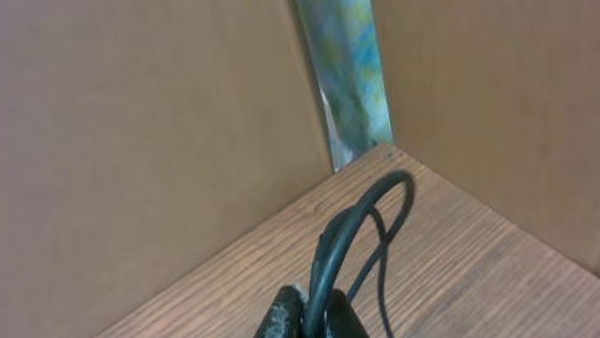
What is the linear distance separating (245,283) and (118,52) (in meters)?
0.21

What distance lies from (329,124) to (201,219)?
5.68 inches

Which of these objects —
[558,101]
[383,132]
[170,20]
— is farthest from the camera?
[383,132]

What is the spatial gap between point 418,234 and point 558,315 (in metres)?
0.12

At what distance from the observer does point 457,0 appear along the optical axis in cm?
24.8

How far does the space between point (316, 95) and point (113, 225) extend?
0.634 ft

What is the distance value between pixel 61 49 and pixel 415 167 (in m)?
0.30

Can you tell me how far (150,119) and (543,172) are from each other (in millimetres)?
273

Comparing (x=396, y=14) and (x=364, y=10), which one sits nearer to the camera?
(x=396, y=14)

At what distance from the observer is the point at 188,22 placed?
0.27 m

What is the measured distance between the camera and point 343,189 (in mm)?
404

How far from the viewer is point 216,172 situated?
1.105 feet

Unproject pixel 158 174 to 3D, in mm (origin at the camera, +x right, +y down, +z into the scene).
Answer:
(-106, 4, 310)

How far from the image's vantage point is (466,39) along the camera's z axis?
259mm

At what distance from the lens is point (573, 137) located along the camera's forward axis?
0.23m

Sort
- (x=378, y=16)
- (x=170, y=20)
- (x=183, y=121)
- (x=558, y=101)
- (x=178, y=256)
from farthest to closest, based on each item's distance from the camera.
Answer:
(x=178, y=256) > (x=378, y=16) > (x=183, y=121) > (x=170, y=20) > (x=558, y=101)

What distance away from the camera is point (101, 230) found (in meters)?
0.31

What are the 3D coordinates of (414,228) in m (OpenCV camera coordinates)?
(0.100, 0.051, 0.348)

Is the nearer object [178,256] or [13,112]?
[13,112]

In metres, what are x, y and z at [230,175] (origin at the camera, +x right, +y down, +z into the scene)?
(-0.058, 0.006, 0.346)

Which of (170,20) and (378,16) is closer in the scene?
(170,20)

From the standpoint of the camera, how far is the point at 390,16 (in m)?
0.31

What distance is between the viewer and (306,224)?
15.11 inches
